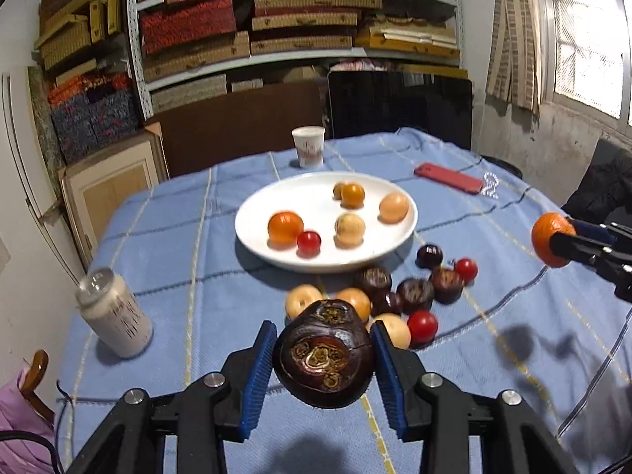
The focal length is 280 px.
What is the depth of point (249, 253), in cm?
37.1
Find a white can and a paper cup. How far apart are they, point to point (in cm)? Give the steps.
White can: pixel (114, 319), depth ≈ 21.1 cm
Paper cup: pixel (309, 146), depth ≈ 55.1 cm
Difference in the image plane ≈ 35.3 cm
Depth difference = 55.1 − 21.1 = 34.0 cm
Total distance = √(difference in the image plane² + depth difference²) = √(35.3² + 34.0²) = 49.0 cm
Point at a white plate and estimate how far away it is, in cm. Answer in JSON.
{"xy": [255, 221], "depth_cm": 39.7}
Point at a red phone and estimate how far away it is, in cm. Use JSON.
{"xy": [449, 178], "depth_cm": 51.3}
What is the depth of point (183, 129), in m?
1.105
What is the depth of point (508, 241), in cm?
35.6
